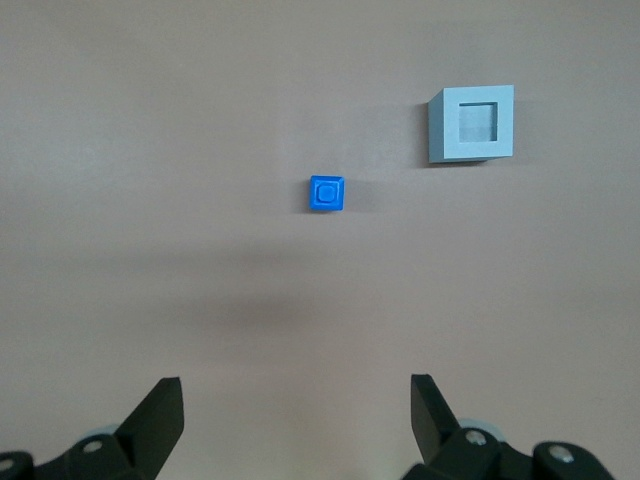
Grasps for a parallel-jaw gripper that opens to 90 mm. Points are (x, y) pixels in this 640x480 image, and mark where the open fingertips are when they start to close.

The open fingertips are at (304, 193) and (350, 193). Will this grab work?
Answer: Yes

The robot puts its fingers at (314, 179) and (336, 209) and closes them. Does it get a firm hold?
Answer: No

